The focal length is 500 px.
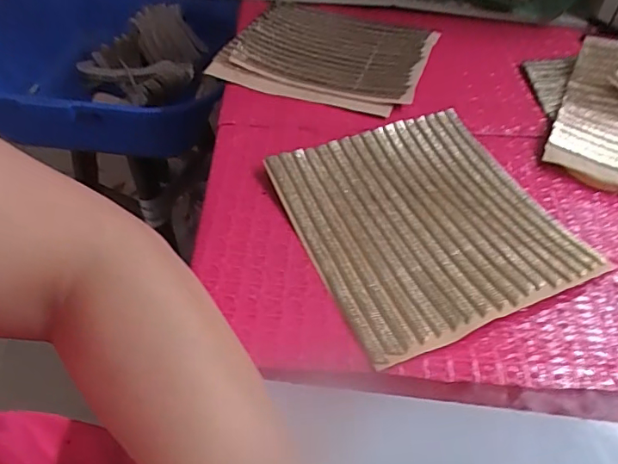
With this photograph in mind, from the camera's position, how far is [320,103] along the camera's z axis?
1.737 ft

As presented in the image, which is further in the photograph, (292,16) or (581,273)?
(292,16)

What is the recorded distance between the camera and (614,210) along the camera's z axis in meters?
0.441

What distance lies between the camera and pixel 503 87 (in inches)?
22.21

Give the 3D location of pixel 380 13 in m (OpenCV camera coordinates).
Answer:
(0.096, -0.292, 0.665)

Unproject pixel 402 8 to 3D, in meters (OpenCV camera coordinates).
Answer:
(0.125, -0.301, 0.668)

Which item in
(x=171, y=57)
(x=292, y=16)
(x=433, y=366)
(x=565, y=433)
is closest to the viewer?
(x=565, y=433)

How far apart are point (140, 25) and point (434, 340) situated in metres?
1.117

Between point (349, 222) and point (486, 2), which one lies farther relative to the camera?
point (486, 2)

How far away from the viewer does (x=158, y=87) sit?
0.988 meters

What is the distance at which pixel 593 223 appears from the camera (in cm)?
43.0

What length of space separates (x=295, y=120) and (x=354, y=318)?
0.758 feet

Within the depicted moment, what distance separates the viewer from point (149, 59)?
111.7 cm

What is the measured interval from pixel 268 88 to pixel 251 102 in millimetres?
33

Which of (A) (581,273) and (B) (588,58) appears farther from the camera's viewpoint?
(B) (588,58)

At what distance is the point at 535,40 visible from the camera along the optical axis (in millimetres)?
649

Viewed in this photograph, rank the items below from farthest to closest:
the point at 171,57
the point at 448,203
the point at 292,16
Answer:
the point at 171,57, the point at 292,16, the point at 448,203

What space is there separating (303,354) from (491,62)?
0.449 m

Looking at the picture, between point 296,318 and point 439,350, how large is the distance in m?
0.100

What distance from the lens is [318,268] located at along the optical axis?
0.380 metres

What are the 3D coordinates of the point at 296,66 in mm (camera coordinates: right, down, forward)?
(-14, -192, 577)

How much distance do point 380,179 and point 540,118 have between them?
0.208 metres

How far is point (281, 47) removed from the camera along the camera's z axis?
1.932ft
